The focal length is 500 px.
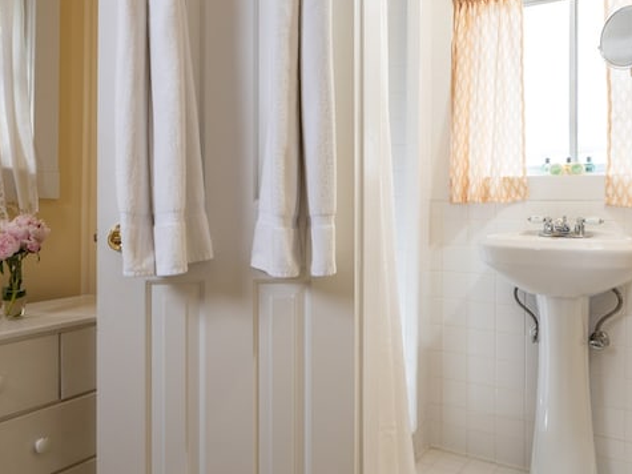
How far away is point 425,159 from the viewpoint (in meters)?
2.35

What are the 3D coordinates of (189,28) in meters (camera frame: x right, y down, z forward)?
(-0.29, -0.48, 1.14)

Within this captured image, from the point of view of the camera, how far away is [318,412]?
3.80 ft

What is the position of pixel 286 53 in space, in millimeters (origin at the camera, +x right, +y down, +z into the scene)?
(-63, -388, 1059)

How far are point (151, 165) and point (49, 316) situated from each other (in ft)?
2.45

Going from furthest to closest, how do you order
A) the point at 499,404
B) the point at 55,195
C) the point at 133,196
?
the point at 499,404 → the point at 55,195 → the point at 133,196

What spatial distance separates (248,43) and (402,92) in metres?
1.29

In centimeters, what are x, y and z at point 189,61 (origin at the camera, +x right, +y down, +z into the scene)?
(-28, -39, 109)

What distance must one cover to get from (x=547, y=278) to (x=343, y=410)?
1002mm

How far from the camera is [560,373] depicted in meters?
1.98

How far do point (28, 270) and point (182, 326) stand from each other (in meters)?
0.98

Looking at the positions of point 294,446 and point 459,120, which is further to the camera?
point 459,120

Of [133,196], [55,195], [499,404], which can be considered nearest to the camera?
[133,196]

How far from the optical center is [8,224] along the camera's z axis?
1.44 meters

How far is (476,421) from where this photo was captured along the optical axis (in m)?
2.35

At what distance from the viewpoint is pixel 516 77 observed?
7.34 feet

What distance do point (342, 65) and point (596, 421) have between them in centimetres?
184

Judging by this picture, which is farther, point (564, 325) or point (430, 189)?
point (430, 189)

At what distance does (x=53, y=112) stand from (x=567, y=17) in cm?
217

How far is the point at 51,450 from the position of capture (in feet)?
4.53

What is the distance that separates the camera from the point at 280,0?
1.06m

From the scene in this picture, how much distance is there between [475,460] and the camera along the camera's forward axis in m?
2.34

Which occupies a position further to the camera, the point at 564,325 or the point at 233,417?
the point at 564,325
